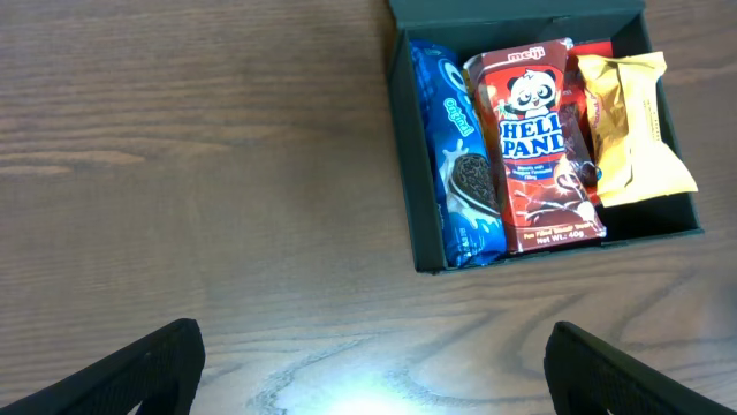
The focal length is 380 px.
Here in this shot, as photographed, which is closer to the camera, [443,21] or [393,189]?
[443,21]

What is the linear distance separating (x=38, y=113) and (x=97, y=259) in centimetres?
13.9

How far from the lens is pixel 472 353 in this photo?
0.320 metres

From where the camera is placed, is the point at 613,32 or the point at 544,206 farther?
the point at 613,32

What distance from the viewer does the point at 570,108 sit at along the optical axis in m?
0.297

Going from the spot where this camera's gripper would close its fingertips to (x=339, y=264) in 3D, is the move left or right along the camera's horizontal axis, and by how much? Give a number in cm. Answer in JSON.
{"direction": "left", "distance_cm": 2.7}

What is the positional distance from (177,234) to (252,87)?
146 mm

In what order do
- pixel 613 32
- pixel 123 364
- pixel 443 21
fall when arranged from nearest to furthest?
pixel 123 364 → pixel 443 21 → pixel 613 32

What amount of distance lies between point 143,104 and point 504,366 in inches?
15.37

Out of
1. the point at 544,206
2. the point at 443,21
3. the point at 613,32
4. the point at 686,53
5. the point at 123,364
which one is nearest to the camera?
the point at 123,364

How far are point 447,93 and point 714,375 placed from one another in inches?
13.83

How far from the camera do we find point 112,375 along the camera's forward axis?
6.6cm

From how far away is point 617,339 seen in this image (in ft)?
1.090

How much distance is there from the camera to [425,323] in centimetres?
32.1

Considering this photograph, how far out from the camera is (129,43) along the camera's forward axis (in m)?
0.336

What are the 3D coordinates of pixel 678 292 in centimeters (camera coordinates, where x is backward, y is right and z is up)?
(-34.4, 28.6, -7.8)

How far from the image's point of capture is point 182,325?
8.9cm

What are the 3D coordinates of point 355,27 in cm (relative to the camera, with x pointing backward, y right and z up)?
(-35.7, -1.5, 17.3)

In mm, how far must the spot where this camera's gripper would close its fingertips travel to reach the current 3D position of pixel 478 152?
190

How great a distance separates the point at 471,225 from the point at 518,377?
16.9 cm

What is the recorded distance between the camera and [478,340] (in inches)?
12.68

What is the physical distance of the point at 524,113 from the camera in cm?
24.8

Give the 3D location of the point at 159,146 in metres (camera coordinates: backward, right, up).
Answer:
(-0.324, -0.185, 0.053)

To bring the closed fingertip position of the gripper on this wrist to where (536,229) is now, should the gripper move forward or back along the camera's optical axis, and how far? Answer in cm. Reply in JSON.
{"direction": "forward", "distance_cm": 15.4}

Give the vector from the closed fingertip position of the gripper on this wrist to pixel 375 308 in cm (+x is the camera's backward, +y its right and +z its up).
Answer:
(-22.4, 0.5, -5.2)

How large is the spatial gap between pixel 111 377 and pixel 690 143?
48.2 cm

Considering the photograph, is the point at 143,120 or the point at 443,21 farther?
the point at 143,120
